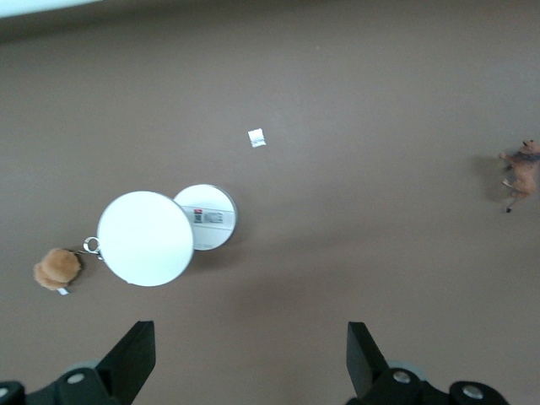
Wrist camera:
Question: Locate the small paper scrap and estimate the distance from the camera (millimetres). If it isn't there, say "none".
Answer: (x=257, y=138), 594 mm

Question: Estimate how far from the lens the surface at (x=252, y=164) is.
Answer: About 599 mm

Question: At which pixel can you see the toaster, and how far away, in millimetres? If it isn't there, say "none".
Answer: none

